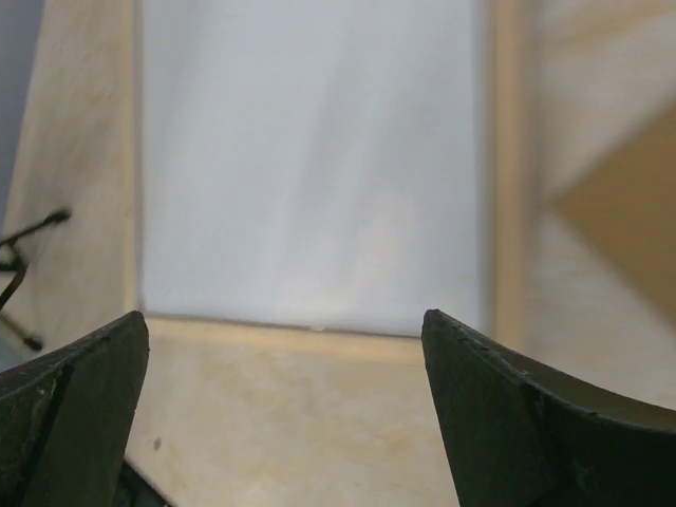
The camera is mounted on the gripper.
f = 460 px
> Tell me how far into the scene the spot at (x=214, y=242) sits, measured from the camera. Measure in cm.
Roughly 37.4 cm
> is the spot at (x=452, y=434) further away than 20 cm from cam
No
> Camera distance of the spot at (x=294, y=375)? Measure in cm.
Roughly 34.1 cm
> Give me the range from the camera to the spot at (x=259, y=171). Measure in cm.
Roughly 35.3 cm
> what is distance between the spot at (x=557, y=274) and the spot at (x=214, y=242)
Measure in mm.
Roughly 250 mm
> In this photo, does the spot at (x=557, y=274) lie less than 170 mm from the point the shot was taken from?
No
